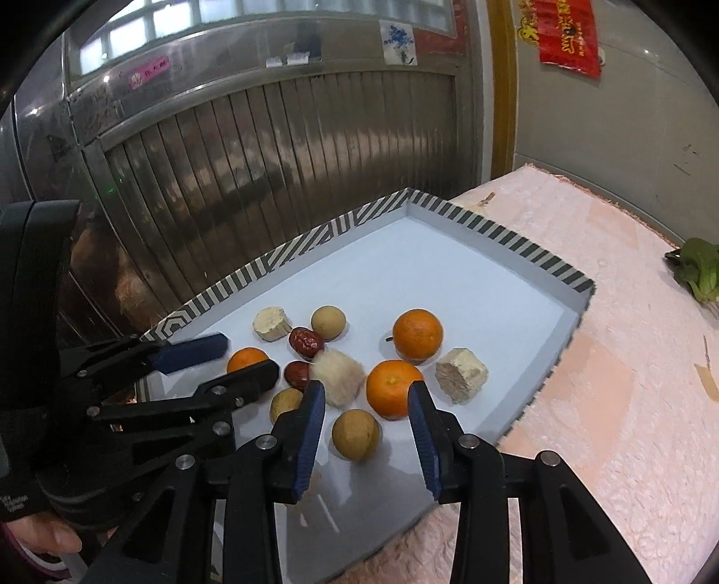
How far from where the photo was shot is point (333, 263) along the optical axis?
0.267 metres

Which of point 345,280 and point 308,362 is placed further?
point 345,280

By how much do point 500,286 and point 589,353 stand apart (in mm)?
101

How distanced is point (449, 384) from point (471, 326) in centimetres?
6.0

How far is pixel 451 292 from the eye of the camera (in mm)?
223

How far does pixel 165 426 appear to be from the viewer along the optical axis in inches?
3.32

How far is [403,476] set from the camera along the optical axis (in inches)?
5.33

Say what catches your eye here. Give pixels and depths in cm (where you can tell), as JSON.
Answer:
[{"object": "tray", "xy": [530, 252], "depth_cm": 20.7}, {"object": "desk", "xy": [629, 404]}]

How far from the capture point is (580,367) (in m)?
0.159

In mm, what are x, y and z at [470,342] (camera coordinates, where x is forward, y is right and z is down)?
(188, 79, 18)

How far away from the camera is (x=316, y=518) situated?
0.123m

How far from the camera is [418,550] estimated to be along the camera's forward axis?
10.5cm

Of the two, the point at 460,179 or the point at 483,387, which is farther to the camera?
the point at 460,179

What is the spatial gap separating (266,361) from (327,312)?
65 mm

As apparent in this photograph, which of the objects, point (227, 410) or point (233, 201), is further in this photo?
point (233, 201)

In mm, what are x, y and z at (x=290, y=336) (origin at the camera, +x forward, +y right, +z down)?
(196, -51, 13)

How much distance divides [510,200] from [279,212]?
33.5 cm

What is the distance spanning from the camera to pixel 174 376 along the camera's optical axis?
19.8 centimetres
